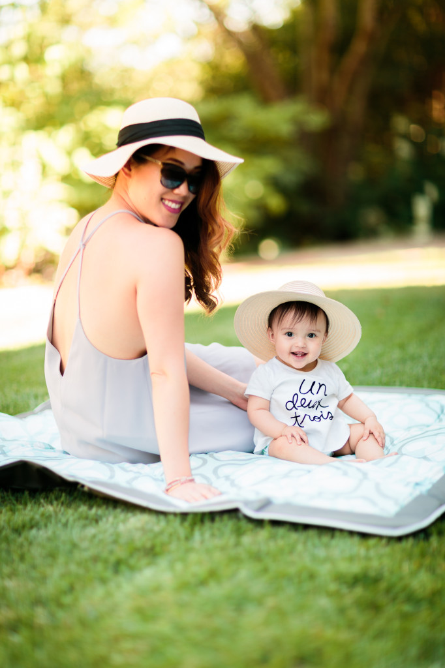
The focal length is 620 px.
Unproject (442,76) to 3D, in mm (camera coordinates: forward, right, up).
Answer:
(21000, 7469, 8756)

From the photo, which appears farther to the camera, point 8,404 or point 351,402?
point 8,404

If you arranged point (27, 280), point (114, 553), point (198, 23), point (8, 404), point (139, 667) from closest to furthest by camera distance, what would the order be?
point (139, 667)
point (114, 553)
point (8, 404)
point (27, 280)
point (198, 23)

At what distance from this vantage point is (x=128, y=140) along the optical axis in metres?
2.16

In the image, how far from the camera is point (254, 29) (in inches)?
615

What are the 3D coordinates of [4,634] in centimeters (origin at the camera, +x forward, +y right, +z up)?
(146, -52, -71)

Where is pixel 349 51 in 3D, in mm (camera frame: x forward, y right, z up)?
(16562, 3405, 7571)

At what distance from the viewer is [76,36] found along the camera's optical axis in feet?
39.4

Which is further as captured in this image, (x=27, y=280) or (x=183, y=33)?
(x=183, y=33)

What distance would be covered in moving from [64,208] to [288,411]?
8715mm

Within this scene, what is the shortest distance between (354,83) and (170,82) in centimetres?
661

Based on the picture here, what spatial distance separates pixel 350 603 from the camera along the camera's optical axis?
4.97 ft

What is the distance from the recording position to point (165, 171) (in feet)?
7.10

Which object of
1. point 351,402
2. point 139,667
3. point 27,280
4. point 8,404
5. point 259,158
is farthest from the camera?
point 259,158

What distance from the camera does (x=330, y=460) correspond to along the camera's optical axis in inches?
92.3

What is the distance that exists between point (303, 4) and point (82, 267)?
53.9 feet

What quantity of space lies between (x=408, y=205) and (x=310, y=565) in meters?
17.8

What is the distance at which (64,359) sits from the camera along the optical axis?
2463mm

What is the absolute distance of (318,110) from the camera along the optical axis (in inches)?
644

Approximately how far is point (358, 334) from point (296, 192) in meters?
15.0

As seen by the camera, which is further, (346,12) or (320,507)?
(346,12)

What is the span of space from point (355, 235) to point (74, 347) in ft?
53.0

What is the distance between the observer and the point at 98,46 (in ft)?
47.8
